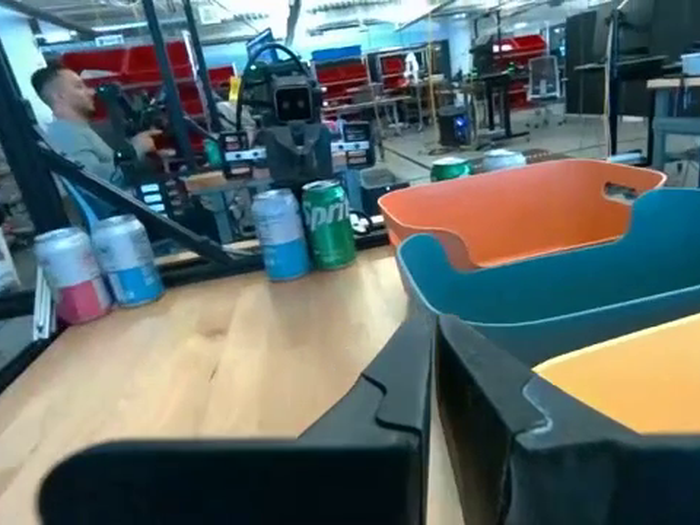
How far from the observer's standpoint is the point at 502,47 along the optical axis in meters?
5.088

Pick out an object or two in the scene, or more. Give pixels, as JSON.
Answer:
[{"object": "person", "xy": [61, 117]}]

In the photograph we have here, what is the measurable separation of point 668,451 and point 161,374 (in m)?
0.514

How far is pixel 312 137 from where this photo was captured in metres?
0.558

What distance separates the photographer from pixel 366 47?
512.6 cm

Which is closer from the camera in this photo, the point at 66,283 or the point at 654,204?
the point at 654,204

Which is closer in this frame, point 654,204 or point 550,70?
point 654,204

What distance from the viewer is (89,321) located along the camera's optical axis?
668 mm

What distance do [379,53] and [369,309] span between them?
5149mm

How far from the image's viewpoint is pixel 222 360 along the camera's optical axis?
19.49 inches

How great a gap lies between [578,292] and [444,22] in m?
5.454

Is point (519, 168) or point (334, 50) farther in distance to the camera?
point (334, 50)

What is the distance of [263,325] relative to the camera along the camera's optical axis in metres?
0.558

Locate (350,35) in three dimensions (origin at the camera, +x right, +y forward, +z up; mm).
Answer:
(18, 5112, 2435)

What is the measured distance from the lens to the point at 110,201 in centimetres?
72.6

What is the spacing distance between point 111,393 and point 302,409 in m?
0.207

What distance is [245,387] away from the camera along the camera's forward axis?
0.442m

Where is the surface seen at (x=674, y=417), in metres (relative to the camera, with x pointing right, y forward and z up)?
(0.143, 0.197, -0.068)
